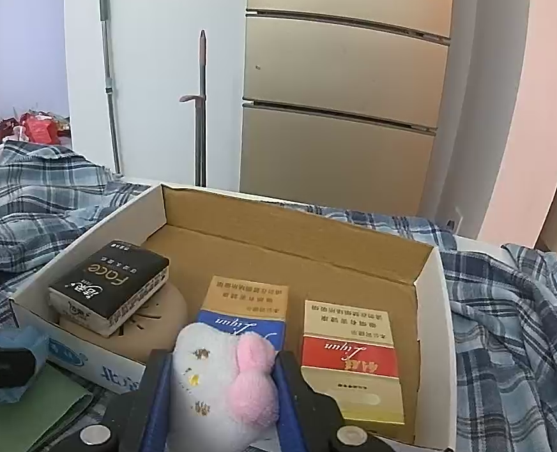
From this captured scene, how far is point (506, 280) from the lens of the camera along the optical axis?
0.28 metres

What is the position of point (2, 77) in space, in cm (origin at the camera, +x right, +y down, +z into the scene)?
(-207.3, -123.0, 234.2)

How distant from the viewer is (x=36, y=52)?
259.7 cm

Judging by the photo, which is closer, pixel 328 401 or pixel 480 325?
pixel 328 401

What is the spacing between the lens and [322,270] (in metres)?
0.32

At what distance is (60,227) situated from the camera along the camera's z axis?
1.044ft

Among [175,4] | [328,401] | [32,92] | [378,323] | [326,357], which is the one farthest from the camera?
[32,92]

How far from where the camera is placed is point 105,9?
136.8cm

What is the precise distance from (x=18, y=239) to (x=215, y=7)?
1374mm

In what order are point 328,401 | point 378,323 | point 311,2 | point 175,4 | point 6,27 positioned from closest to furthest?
1. point 328,401
2. point 378,323
3. point 311,2
4. point 175,4
5. point 6,27

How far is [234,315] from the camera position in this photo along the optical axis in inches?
9.11

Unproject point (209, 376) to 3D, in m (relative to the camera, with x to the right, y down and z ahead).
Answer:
(-0.019, 0.042, 0.104)

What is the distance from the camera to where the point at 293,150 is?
1.06 metres

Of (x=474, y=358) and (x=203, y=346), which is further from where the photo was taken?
(x=474, y=358)

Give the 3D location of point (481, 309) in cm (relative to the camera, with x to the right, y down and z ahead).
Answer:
(16.5, 6.2, 28.0)

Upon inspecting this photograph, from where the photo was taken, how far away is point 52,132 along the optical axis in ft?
8.55

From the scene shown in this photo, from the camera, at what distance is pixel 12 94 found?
97.99 inches

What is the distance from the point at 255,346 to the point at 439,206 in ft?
5.38

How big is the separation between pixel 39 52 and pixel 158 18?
2033 mm

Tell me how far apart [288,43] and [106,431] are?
3.286 feet

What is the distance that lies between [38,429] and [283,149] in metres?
0.97

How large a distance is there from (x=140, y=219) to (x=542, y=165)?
1206 millimetres
